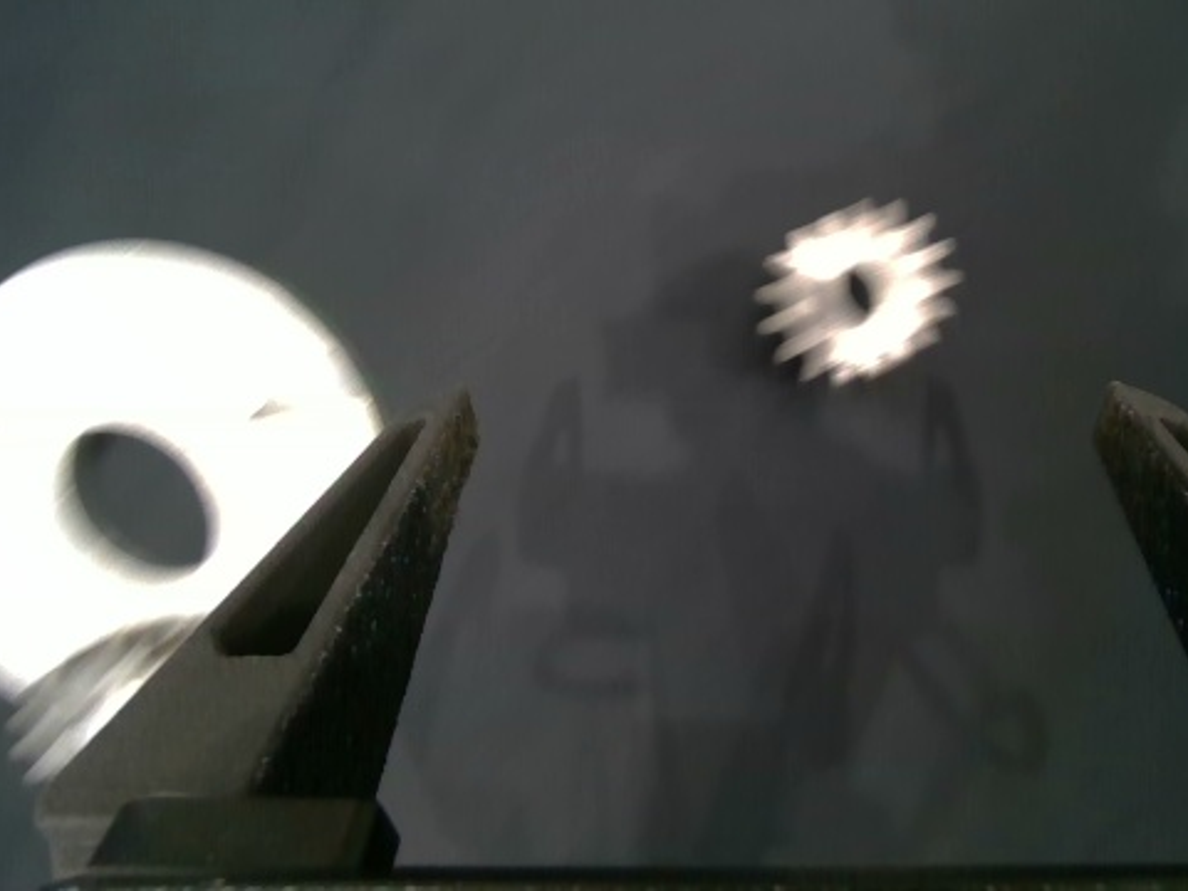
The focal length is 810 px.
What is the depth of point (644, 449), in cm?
23.2
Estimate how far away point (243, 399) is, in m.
0.226
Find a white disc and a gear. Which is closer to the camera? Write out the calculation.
White disc: at (137, 337), depth: about 22.4 cm
Gear: at (857, 248), depth: about 19.9 cm
Depths: 19.9 < 22.4
Answer: gear
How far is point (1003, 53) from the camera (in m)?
0.212
